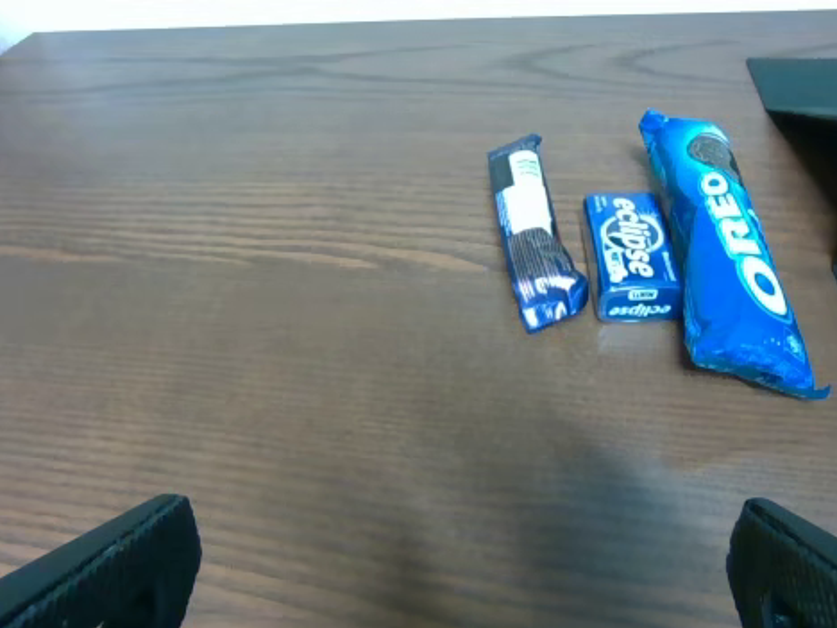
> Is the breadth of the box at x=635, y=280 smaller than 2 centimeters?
Nope
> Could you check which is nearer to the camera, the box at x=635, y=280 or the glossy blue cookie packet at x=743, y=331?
The glossy blue cookie packet
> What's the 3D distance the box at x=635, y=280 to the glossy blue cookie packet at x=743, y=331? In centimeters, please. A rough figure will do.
Roughly 6 centimeters
